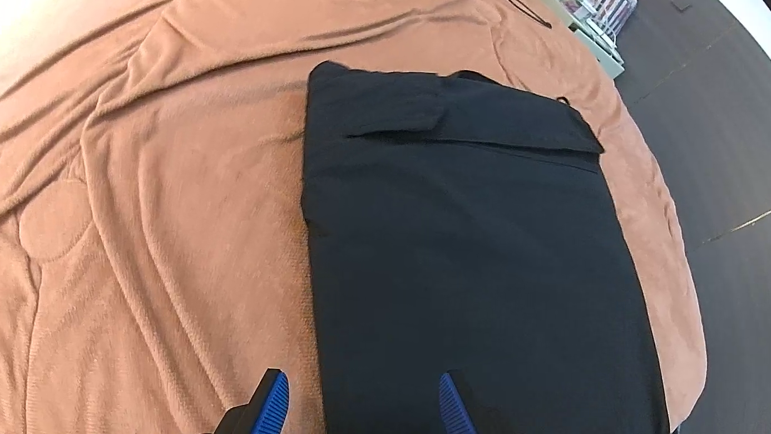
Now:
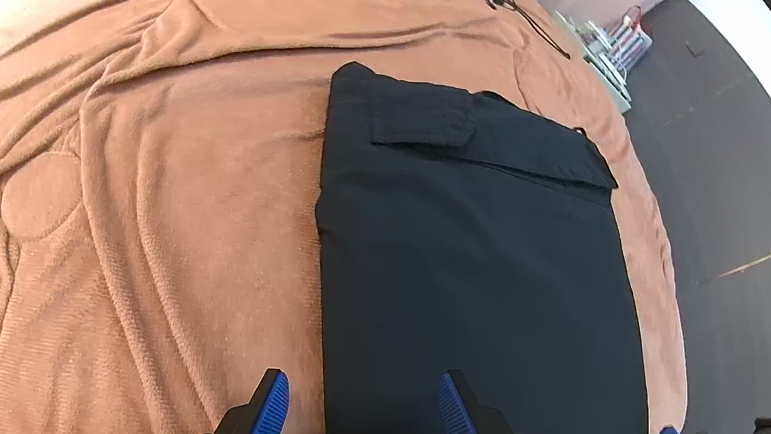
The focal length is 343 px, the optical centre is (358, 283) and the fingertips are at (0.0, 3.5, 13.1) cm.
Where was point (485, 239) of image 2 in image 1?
[463, 215]
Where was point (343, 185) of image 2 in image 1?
[323, 178]
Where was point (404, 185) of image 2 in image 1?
[379, 173]
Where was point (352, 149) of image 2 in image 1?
[329, 144]
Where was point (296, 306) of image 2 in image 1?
[291, 291]
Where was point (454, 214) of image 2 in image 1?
[429, 195]
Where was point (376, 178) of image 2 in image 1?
[352, 169]
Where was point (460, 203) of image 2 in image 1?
[435, 184]
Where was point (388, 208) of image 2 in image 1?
[365, 196]
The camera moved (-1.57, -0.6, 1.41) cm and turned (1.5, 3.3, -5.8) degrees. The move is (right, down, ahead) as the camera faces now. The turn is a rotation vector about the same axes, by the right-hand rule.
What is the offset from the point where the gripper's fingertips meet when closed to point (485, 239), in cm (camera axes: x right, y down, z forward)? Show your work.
In image 1: (463, 215)
Lens distortion: small
Corrected for the turn = (463, 215) rotated by (-1.5, -3.3, 5.8) degrees = (447, 235)
Shift in x = 447 - 485 = -38 px
Pixels from centre = 447 - 358 = 89 px
Depth = (focal length × move right - pixels from centre × move ahead) / shift = (343 × (-1.57) - 89 × 1.41) / (-38) = (-538.51 - 125.49) / (-38) = -664 / (-38) = 17.5 cm
Right of the camera ≈ 6.8 cm
Down from the camera ≈ -2.4 cm
Offset = (right, down, depth) - fingertips = (6.8, -2.4, 17.5) - (0.0, 3.5, 13.1) = (6.8, -5.9, 4.4) cm
Is that point where the fingertips would close? no
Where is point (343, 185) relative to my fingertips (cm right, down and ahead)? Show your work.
In image 1: (323, 178)
Lens distortion: small
Corrected for the turn = (323, 178) rotated by (-1.5, -3.3, 5.8) degrees = (314, 183)
Shift in x = 314 - 343 = -29 px
Pixels from centre = 314 - 358 = -44 px
Depth = (focal length × move right - pixels from centre × move ahead) / shift = (343 × (-1.57) - (-44) × 1.41) / (-29) = (-538.51 - (-62.04)) / (-29) = -476.47 / (-29) = 16.4 cm
Right of the camera ≈ -0.7 cm
Down from the camera ≈ -4.9 cm
Offset = (right, down, depth) - fingertips = (-0.7, -4.9, 16.4) - (0.0, 3.5, 13.1) = (-0.7, -8.4, 3.3) cm
Is that point where the fingertips would close? no
